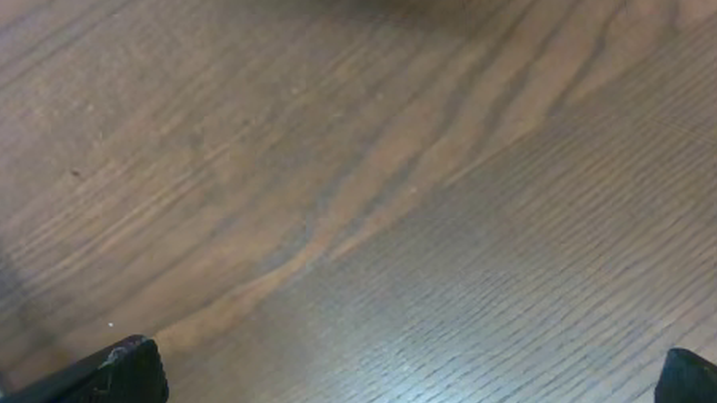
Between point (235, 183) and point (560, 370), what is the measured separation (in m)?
0.202

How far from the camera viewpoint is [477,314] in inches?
10.61

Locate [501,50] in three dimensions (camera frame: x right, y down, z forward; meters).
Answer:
(0.075, -0.079, 0.265)

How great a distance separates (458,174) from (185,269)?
16.3 centimetres

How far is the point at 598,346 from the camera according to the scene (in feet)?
0.842

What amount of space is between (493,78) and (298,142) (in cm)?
11.0

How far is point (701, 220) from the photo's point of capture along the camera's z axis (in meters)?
0.245

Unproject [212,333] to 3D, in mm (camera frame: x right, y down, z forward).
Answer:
(-82, 75, 301)

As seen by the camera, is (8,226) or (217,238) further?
(8,226)

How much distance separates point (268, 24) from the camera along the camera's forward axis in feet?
0.956

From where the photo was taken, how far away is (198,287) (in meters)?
0.302

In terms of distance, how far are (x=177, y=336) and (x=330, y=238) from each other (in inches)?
4.21

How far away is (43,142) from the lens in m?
0.322

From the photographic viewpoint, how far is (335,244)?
28.5 centimetres

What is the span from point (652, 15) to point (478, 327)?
18.4cm

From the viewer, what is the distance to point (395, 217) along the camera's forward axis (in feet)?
0.911

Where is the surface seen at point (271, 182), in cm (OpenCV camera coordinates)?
(-4.7, -1.1, 29.2)

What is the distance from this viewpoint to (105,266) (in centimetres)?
31.4

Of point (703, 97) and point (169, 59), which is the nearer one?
point (703, 97)

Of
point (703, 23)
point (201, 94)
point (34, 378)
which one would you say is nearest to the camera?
point (703, 23)

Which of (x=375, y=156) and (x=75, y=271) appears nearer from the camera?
(x=375, y=156)

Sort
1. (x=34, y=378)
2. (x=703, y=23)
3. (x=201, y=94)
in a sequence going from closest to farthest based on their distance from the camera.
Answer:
(x=703, y=23)
(x=201, y=94)
(x=34, y=378)

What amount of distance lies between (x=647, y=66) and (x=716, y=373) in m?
0.219
